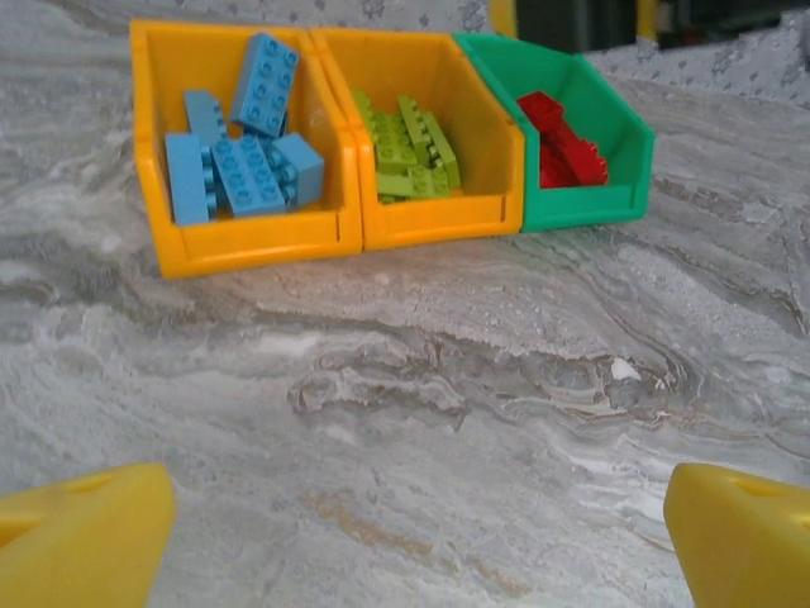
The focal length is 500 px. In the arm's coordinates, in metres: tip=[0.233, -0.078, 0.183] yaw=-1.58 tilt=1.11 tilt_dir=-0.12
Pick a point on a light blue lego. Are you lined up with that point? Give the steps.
Light blue lego: pixel (268, 66)
Where the gripper would land if lowered vertically: (338, 601)
Gap right in the image ~ -0.084 m
Gap up in the image ~ 0.311 m
Image right, in the arm's axes = (cos(yaw), sin(yaw)) = (cos(-1.58), sin(-1.58)) = (-0.009, -1.000)
Image up, in the arm's axes = (-sin(yaw), cos(yaw)) = (1.000, -0.009)
Move = gap right * image right + gap up * image up = -0.084 * (-0.009, -1.000) + 0.311 * (1.000, -0.009) = (0.312, 0.081) m
Goal = tip + move = (0.233, -0.078) + (0.312, 0.081) = (0.545, 0.003) m
Length of the move = sqrt(0.312**2 + 0.081**2) = 0.322 m
Lined up (within 0.02 m)? 0.322 >= 0.02, so no
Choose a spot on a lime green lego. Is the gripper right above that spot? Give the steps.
Lime green lego: pixel (443, 157)
Where the gripper would land if lowered vertically: (338, 601)
Gap right in the image ~ 0.052 m
Gap up in the image ~ 0.298 m
Image right, in the arm's axes = (cos(yaw), sin(yaw)) = (cos(-1.58), sin(-1.58)) = (-0.009, -1.000)
Image up, in the arm's axes = (-sin(yaw), cos(yaw)) = (1.000, -0.009)
Move = gap right * image right + gap up * image up = 0.052 * (-0.009, -1.000) + 0.298 * (1.000, -0.009) = (0.298, -0.055) m
Goal = tip + move = (0.233, -0.078) + (0.298, -0.055) = (0.531, -0.133) m
Length of the move = sqrt(0.298**2 + (-0.055)**2) = 0.303 m
Lined up (within 0.02 m)? 0.303 >= 0.02, so no
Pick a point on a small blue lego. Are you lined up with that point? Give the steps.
Small blue lego: pixel (255, 193)
Where the gripper would land if lowered vertically: (338, 601)
Gap right in the image ~ -0.075 m
Gap up in the image ~ 0.211 m
Image right, in the arm's axes = (cos(yaw), sin(yaw)) = (cos(-1.58), sin(-1.58)) = (-0.009, -1.000)
Image up, in the arm's axes = (-sin(yaw), cos(yaw)) = (1.000, -0.009)
Move = gap right * image right + gap up * image up = -0.075 * (-0.009, -1.000) + 0.211 * (1.000, -0.009) = (0.212, 0.073) m
Goal = tip + move = (0.233, -0.078) + (0.212, 0.073) = (0.445, -0.005) m
Length of the move = sqrt(0.212**2 + 0.073**2) = 0.224 m
Lined up (within 0.02 m)? 0.224 >= 0.02, so no
